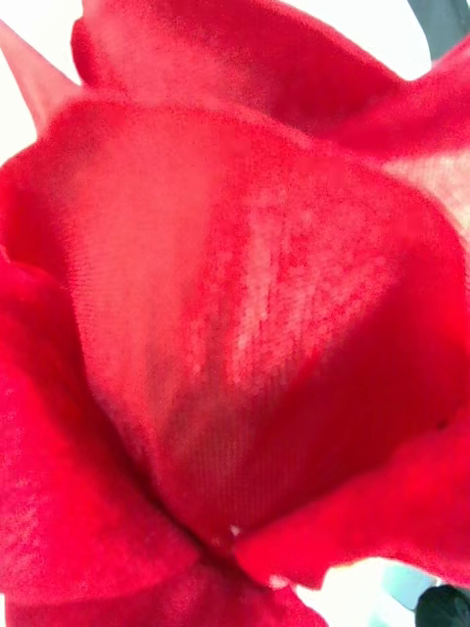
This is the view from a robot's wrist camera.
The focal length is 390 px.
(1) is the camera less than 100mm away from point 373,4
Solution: no
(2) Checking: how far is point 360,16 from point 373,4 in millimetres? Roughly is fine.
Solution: 19mm
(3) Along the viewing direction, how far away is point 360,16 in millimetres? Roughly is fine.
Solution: 258mm
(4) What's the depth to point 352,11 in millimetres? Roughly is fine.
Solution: 251mm
